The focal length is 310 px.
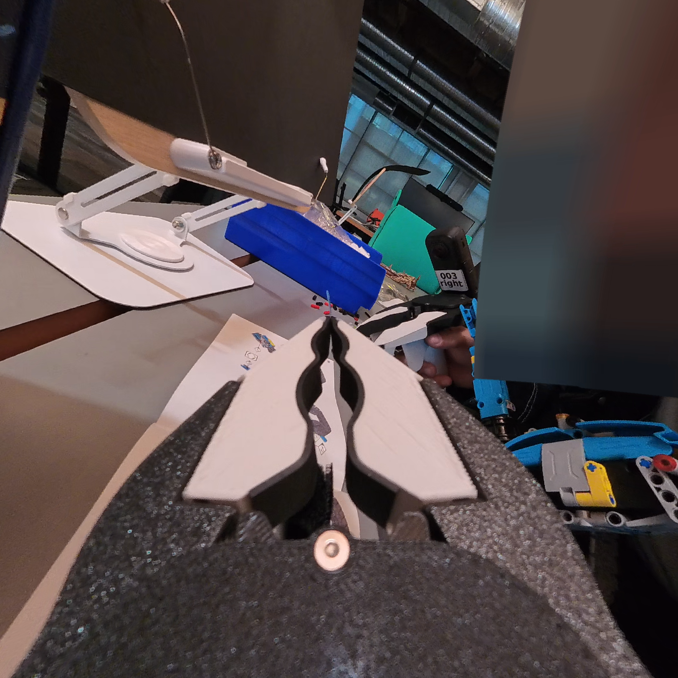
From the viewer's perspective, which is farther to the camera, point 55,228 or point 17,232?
point 55,228

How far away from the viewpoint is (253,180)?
253 mm

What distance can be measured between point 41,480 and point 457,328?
0.358 metres

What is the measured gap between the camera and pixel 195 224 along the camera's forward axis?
0.406 m

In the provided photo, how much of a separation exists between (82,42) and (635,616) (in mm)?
525

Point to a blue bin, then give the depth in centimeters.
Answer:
[306, 256], 53.3 centimeters

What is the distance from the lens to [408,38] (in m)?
4.684

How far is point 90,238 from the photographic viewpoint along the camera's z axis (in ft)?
0.967

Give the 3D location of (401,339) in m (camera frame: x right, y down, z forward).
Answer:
(0.063, 0.002, 0.312)

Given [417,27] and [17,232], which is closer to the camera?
[17,232]

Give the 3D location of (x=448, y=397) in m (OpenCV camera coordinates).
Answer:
(0.032, 0.017, 0.089)

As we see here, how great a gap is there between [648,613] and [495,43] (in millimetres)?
4049

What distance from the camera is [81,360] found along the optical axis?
191 millimetres

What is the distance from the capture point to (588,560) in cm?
29.3

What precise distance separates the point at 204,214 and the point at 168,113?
0.222 m

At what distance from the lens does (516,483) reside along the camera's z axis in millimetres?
66

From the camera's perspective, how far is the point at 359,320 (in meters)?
0.572

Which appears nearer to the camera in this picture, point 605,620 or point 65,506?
point 605,620
